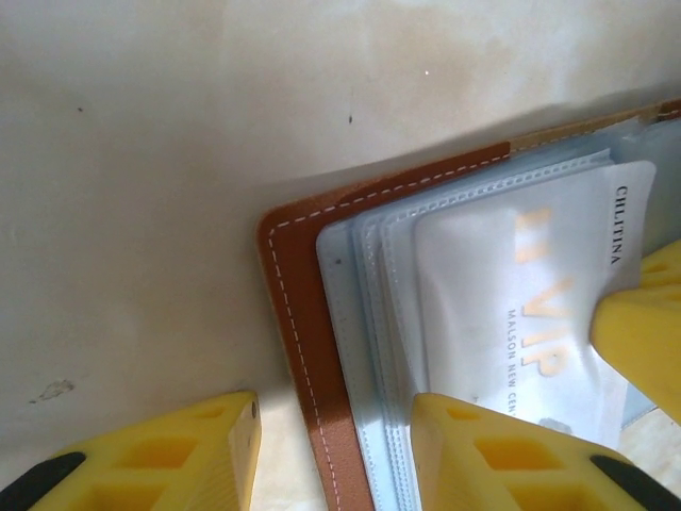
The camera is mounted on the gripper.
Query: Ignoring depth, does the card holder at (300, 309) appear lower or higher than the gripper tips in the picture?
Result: Higher.
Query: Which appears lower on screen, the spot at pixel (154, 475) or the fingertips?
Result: The spot at pixel (154, 475).
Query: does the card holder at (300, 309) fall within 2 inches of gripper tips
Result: Yes.
